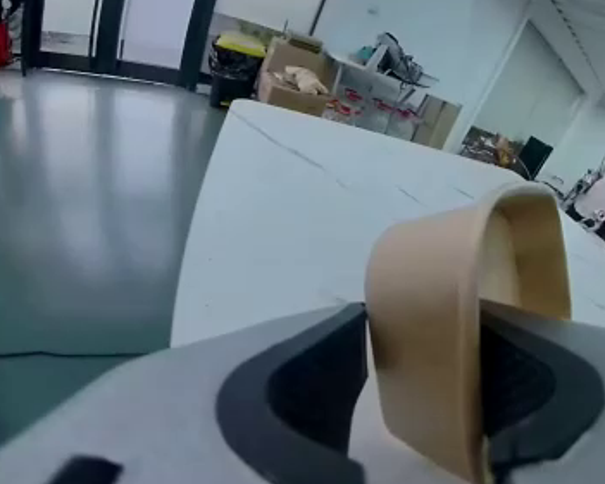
Seen from the camera, the spot at pixel (262, 307) lies at a depth of 14 cm.
Between the spot at pixel (481, 116) and the spot at pixel (342, 260), the one that lies farther from the camera is the spot at pixel (481, 116).
In this image, the depth of the spot at pixel (300, 104) is roughly 151 cm.
Along the camera's viewing axis, the spot at pixel (598, 9) is 78 cm out.
From the viewpoint of this photo, the spot at pixel (299, 257) is 17 cm away.
